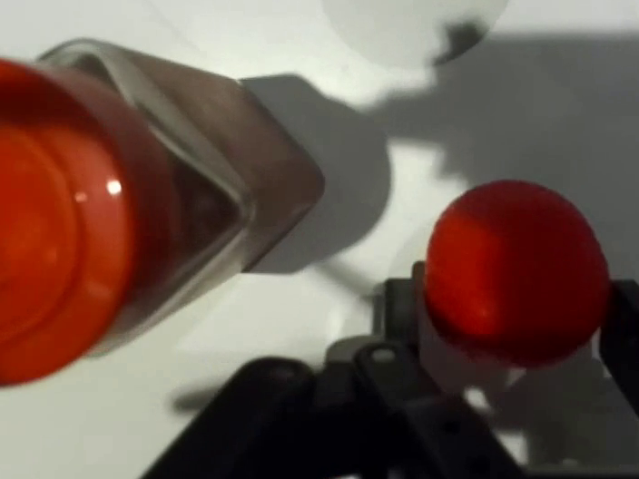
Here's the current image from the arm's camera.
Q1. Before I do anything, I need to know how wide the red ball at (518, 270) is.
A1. 4.1 centimeters

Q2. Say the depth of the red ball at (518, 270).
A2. 14.1 centimeters

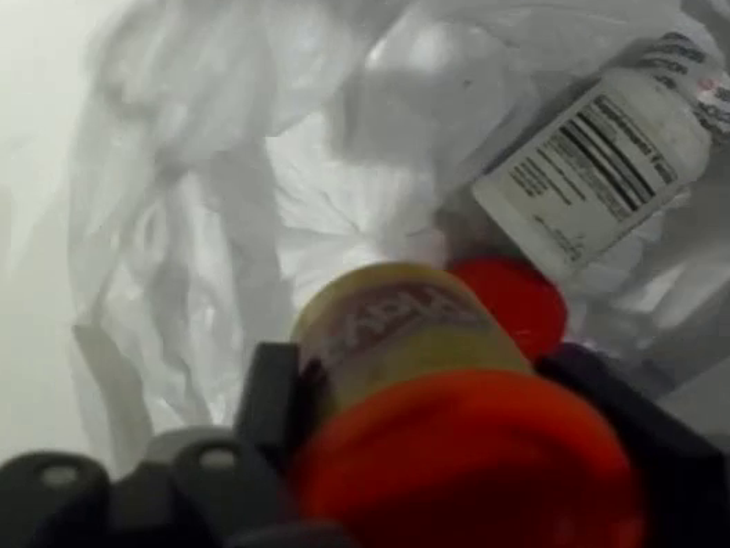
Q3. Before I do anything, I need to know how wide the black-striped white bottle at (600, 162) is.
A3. 4.6 centimeters

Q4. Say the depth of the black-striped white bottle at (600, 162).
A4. 32.4 centimeters

